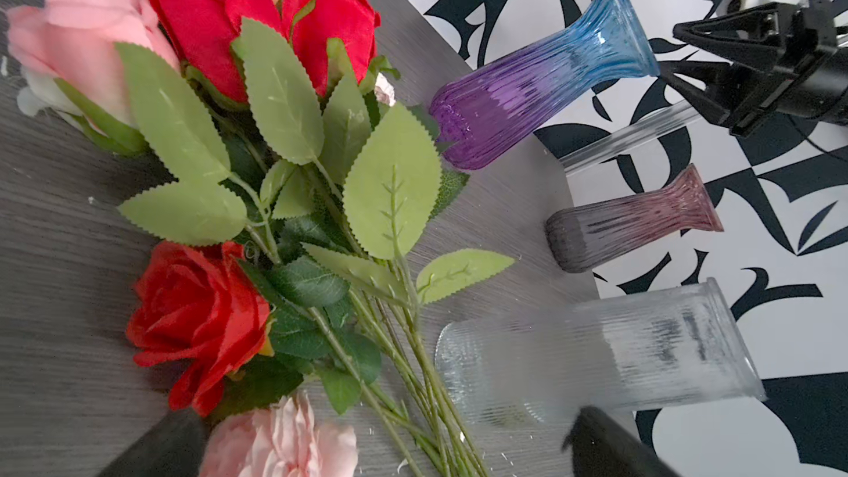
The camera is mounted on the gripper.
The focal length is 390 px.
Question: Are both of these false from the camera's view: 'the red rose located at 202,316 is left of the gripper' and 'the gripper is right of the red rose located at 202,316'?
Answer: no

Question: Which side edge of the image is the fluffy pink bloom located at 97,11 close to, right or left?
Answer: left

